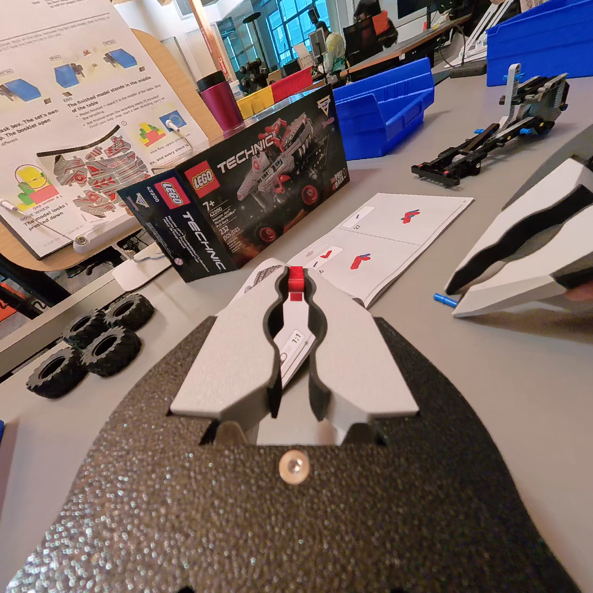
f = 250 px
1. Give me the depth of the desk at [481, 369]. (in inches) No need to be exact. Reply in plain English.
The distance between the lens and the desk at [481, 369] is 6 inches.
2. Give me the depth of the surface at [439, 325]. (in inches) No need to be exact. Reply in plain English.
The distance between the lens and the surface at [439, 325] is 7 inches.
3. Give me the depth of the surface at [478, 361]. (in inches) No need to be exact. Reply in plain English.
The distance between the lens and the surface at [478, 361] is 6 inches.
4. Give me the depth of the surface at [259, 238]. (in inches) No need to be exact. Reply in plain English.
The distance between the lens and the surface at [259, 238] is 14 inches.
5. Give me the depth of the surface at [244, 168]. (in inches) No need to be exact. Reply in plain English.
The distance between the lens and the surface at [244, 168] is 12 inches.
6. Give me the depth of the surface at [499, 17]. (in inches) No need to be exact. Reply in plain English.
The distance between the lens and the surface at [499, 17] is 34 inches.
